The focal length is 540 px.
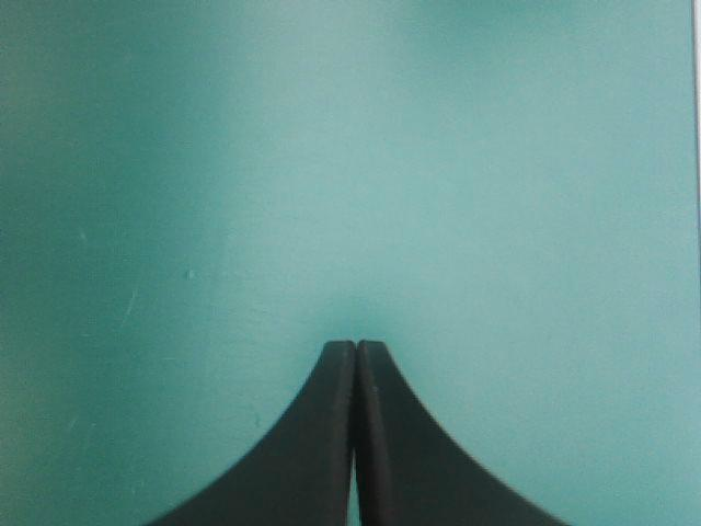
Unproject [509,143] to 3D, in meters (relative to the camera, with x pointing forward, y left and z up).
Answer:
(0.369, -0.109, 0.064)

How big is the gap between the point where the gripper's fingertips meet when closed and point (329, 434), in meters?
0.041

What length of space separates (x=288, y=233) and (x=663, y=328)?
24.8 cm

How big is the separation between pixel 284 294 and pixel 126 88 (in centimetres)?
18.1

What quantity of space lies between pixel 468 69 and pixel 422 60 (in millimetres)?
32

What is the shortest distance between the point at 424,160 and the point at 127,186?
20.1cm

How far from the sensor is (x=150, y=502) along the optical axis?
13.07 inches

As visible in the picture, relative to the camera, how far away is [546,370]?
13.52 inches

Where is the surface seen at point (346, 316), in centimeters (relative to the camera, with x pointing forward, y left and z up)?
(35.0, 0.2, -5.1)

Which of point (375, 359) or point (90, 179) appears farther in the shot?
point (90, 179)

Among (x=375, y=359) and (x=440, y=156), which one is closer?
(x=375, y=359)

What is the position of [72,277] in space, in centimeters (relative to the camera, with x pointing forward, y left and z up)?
(35.5, 18.0, -2.6)

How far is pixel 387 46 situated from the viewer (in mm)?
382

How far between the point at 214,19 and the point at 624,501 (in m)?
0.414

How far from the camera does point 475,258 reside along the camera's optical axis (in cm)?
35.6

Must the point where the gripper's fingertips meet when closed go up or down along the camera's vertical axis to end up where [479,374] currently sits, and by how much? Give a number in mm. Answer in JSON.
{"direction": "down", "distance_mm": 54}

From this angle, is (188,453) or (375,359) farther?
(188,453)

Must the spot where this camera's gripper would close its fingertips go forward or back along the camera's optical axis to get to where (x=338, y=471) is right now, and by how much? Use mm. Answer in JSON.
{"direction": "back", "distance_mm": 50}

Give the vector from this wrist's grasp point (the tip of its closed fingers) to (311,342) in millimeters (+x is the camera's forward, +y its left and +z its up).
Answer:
(225, 26, -35)

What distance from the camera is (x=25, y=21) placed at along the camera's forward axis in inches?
15.25

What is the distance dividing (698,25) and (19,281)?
0.491m

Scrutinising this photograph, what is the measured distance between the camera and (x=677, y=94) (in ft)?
1.226

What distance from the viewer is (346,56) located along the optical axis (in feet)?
1.249

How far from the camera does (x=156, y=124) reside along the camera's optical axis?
0.373 metres

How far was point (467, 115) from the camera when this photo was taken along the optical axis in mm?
372
